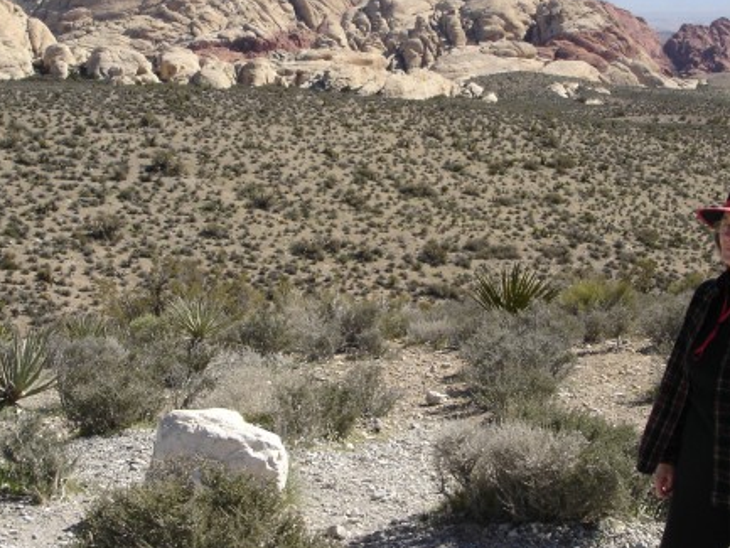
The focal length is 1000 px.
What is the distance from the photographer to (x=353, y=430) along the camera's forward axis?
8.46 m

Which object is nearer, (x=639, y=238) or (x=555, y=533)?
(x=555, y=533)

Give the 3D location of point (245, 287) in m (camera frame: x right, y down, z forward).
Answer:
(-2.63, 0.30, 22.06)

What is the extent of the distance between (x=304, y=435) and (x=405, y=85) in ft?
193

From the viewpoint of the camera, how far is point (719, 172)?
42.1m

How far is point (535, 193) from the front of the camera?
37.7 metres

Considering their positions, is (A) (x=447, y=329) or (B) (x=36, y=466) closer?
(B) (x=36, y=466)

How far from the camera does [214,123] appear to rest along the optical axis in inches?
1668

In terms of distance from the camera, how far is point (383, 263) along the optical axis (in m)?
30.4

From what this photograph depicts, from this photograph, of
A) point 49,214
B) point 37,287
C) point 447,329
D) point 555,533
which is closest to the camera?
point 555,533

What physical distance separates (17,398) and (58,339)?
5.16 feet

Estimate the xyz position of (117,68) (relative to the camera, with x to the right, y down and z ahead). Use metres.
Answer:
(-15.12, -12.55, 61.43)

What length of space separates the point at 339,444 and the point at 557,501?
9.05ft

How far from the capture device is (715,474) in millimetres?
3476

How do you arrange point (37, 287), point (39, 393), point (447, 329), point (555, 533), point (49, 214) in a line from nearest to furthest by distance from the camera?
point (555, 533)
point (39, 393)
point (447, 329)
point (37, 287)
point (49, 214)

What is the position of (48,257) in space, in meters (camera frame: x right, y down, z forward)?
(-9.12, -0.48, 28.94)

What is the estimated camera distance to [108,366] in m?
9.67

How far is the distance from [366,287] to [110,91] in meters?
25.6

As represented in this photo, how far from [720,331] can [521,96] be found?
7485 centimetres

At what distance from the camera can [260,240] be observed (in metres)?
31.6

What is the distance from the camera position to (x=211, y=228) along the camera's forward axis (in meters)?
31.7

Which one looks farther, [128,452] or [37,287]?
[37,287]

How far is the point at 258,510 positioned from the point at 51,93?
1716 inches
